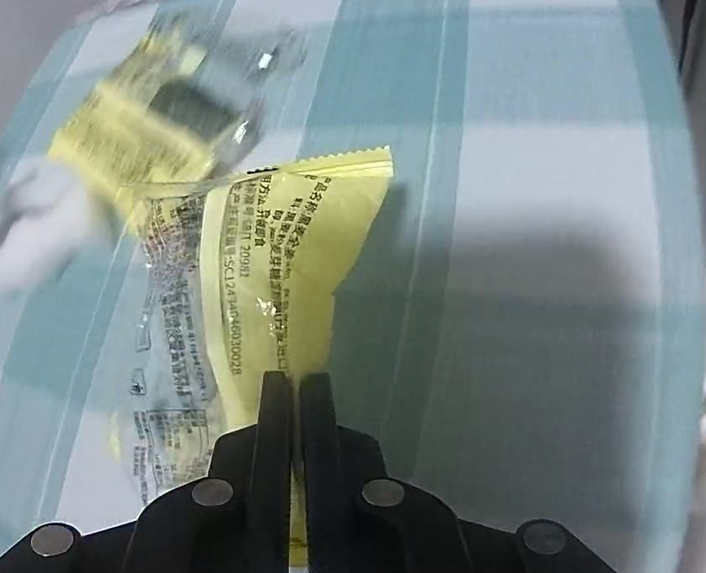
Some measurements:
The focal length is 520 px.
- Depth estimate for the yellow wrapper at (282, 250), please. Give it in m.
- approx. 0.130 m
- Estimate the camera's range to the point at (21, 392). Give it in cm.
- approx. 21.2 cm
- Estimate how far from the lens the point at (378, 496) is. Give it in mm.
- approx. 77 mm
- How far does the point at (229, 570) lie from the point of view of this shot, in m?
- approx. 0.066 m
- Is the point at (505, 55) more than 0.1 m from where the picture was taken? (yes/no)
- yes
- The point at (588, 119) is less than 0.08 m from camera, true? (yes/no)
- no
